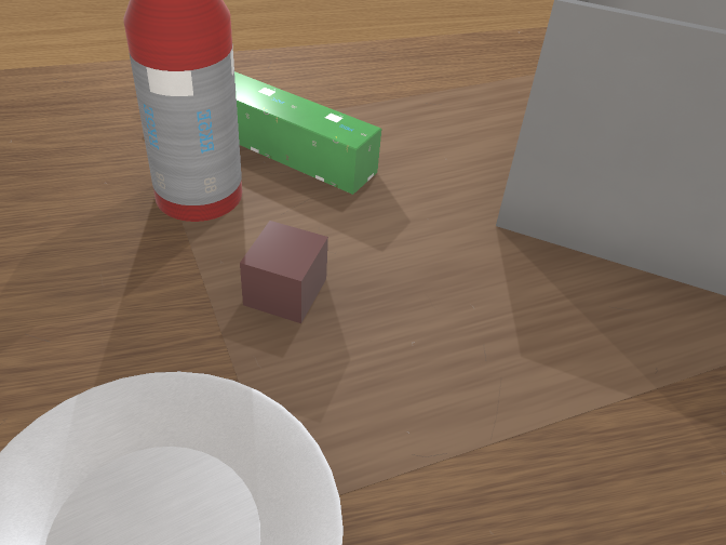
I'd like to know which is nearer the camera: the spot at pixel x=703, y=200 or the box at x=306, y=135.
the spot at pixel x=703, y=200

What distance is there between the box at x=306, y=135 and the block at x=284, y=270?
5.9 inches

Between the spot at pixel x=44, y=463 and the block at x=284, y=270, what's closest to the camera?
the spot at pixel x=44, y=463

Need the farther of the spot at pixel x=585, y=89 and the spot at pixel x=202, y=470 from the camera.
the spot at pixel x=585, y=89

